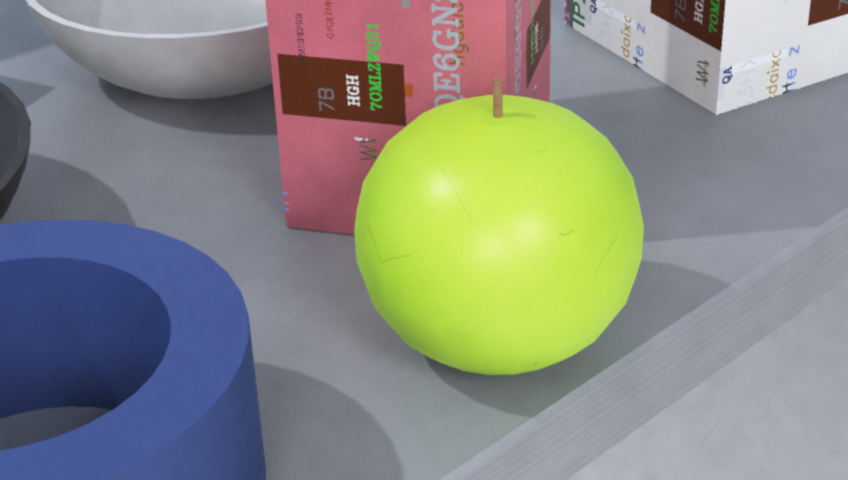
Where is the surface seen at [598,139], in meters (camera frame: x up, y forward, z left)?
(0.026, 0.389, -0.045)

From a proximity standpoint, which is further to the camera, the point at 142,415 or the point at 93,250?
the point at 93,250

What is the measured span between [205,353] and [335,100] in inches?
5.05

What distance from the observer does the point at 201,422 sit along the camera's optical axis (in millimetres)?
322

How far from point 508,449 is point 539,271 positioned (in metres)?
0.051

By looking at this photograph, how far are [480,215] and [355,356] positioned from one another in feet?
0.240

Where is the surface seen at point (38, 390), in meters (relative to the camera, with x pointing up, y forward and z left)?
(-0.040, 0.399, 0.103)

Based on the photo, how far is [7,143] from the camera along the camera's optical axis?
47.0 centimetres

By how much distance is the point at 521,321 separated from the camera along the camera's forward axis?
1.220 feet

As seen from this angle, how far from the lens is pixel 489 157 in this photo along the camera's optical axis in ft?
1.219

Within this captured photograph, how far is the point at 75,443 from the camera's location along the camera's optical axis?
1.033 feet

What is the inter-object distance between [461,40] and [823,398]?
1079mm

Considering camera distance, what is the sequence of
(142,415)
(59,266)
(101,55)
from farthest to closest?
1. (101,55)
2. (59,266)
3. (142,415)

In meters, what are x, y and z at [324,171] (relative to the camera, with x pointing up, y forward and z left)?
(0.021, 0.462, 0.031)

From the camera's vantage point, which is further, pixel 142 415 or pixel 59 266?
pixel 59 266

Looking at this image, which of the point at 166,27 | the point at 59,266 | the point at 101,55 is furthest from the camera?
the point at 166,27

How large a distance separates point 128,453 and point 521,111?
0.139m

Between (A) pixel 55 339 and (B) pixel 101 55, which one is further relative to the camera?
(B) pixel 101 55

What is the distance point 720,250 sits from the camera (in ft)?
1.505

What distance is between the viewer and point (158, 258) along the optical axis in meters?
0.375

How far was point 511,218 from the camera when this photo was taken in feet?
1.198

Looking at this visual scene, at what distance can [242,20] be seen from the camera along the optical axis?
0.606m

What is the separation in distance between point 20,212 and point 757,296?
0.782 ft
